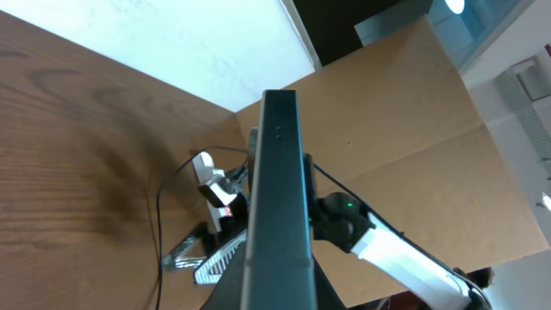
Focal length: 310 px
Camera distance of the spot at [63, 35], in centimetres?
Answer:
52.7 centimetres
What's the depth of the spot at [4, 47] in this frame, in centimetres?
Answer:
42.4 centimetres
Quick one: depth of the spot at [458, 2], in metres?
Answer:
3.337 metres
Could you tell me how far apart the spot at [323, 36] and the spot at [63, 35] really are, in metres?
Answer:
0.758 metres
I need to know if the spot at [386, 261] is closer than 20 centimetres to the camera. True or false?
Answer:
false
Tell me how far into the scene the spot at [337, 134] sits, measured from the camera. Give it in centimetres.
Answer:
108.7 centimetres
